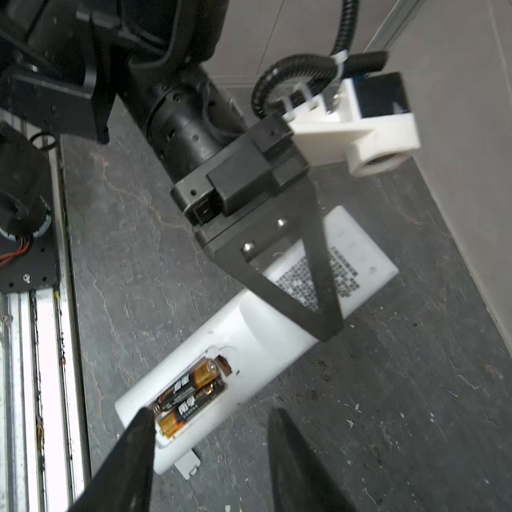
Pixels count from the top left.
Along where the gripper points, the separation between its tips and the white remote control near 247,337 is 6.8 cm.
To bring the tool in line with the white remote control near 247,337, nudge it right.
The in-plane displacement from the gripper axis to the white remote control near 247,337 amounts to 2.1 cm right and 2.7 cm down.
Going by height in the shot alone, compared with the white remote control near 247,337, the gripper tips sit lower.
